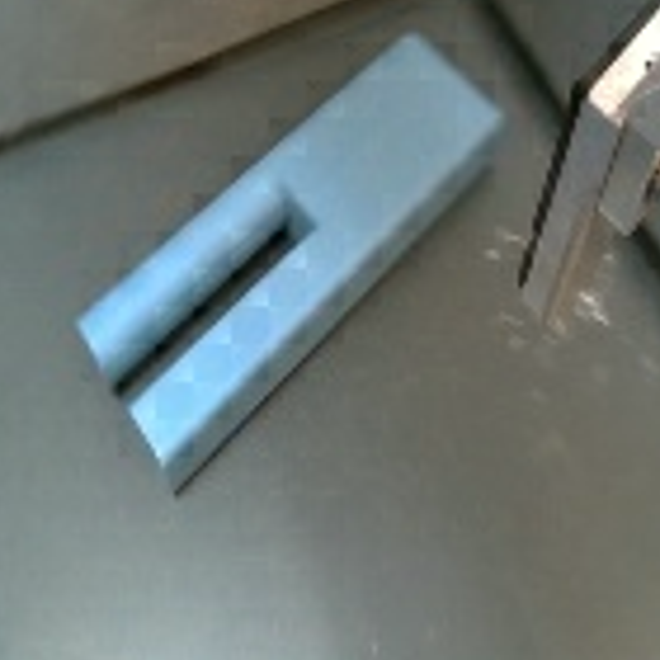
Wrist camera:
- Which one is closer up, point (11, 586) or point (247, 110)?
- point (11, 586)
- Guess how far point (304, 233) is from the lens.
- approx. 256 millimetres
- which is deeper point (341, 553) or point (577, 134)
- point (341, 553)
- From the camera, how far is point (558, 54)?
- approx. 283 millimetres
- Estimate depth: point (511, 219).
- approx. 271 millimetres
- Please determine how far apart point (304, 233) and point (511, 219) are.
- approx. 78 millimetres
